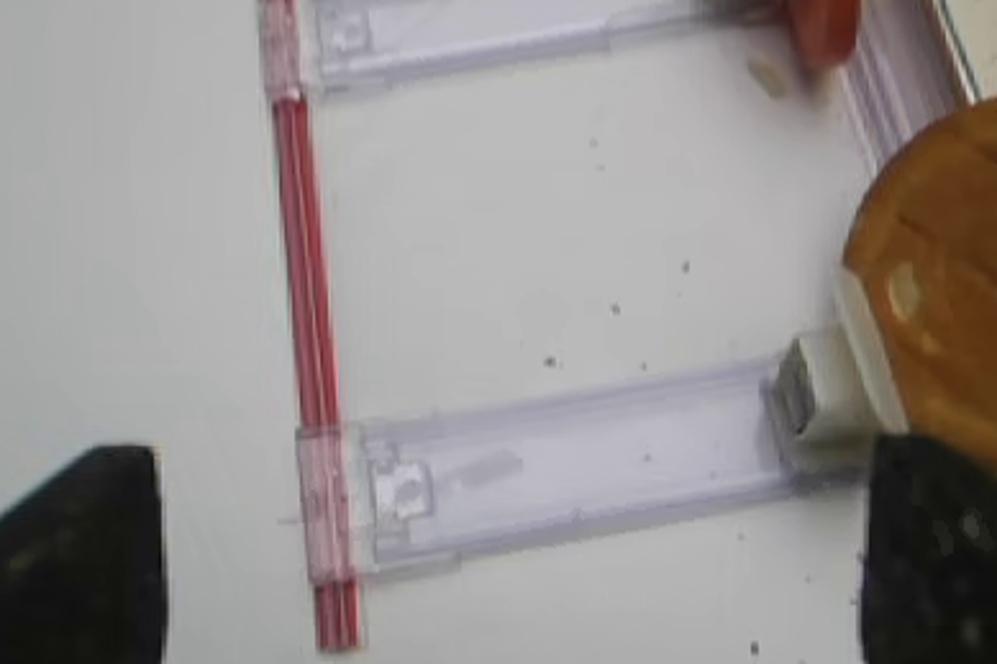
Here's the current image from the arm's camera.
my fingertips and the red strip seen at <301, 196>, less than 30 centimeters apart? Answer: yes
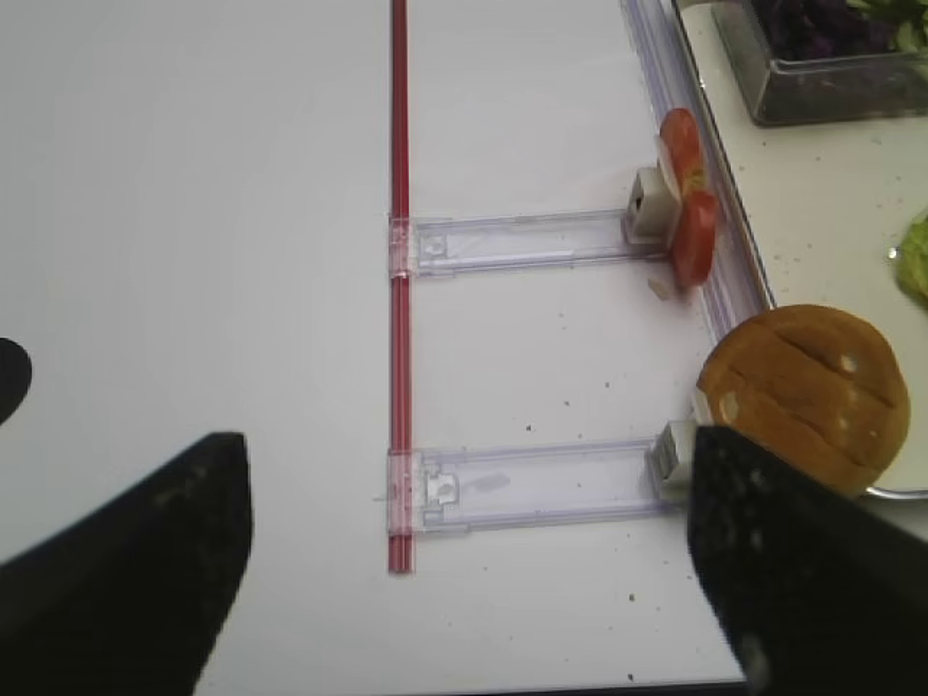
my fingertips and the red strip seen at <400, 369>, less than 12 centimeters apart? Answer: no
